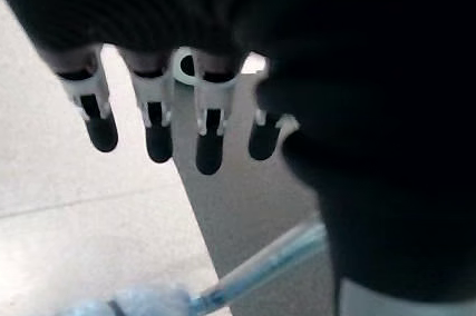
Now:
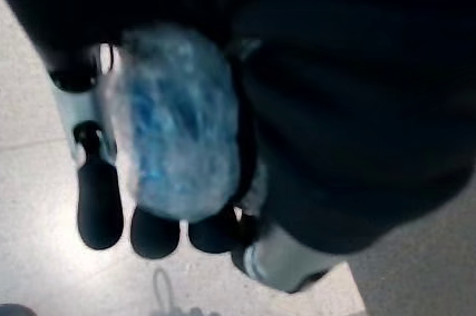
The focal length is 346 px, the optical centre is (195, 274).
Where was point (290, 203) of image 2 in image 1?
moved
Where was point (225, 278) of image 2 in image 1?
out of view
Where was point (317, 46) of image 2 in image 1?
on the gripper
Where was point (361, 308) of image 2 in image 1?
out of view
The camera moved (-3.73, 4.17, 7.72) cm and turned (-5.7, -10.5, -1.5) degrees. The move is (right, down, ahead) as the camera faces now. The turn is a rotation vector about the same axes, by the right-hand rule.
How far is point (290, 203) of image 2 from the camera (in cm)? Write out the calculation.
Match in image 1: it moved, so can't triangulate
Estimated depth ≈ 10.2 cm
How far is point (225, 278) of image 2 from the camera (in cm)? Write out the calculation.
Match in image 1: out of view, so can't triangulate
Estimated depth ≈ 40.5 cm
